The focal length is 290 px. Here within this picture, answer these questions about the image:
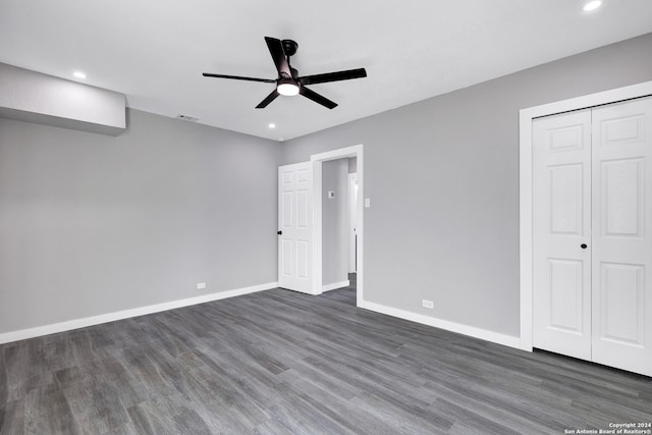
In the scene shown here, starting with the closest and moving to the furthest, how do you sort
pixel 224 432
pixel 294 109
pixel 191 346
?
pixel 224 432 < pixel 191 346 < pixel 294 109

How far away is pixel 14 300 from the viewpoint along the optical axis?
319cm

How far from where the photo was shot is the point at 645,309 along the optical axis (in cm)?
240

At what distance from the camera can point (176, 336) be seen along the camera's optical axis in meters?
3.30

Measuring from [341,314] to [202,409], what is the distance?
7.43 ft

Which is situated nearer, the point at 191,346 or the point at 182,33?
the point at 182,33

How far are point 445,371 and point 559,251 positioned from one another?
1606mm

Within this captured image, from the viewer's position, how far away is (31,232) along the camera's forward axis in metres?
3.30

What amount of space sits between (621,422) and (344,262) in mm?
4077

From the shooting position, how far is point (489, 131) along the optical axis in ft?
10.4

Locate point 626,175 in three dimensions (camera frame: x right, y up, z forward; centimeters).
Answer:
(256, 36, 248)

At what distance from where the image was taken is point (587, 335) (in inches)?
104

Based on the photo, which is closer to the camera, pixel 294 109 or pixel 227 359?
pixel 227 359

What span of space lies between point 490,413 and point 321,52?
10.3 feet

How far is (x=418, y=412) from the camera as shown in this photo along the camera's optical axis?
6.54 ft

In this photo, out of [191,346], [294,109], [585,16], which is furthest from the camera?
[294,109]

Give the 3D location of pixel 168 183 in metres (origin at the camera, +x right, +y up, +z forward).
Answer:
(-2.33, 0.50, 4.32)

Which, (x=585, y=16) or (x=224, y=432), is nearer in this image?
(x=224, y=432)

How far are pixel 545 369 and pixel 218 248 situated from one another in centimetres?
442

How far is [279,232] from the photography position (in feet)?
18.3

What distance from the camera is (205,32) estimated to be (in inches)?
93.4

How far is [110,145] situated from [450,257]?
455cm

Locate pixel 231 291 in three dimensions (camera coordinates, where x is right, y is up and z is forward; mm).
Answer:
(-1600, -1263, 4941)
